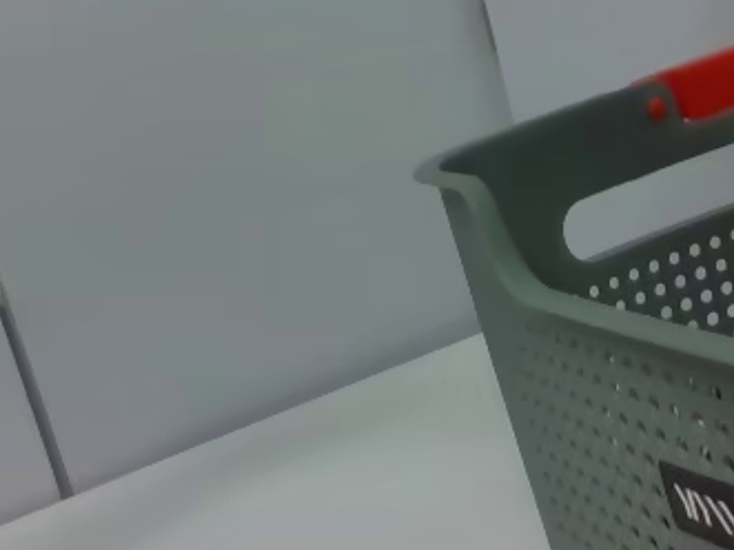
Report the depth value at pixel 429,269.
Somewhere near 952 mm.

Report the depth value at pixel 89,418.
Somewhere near 882 mm.

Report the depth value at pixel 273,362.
Somewhere near 921 mm.

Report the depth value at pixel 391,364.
Somewhere near 955 mm.

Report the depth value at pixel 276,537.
Somewhere near 717 mm.

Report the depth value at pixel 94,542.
Somewhere near 780 mm.

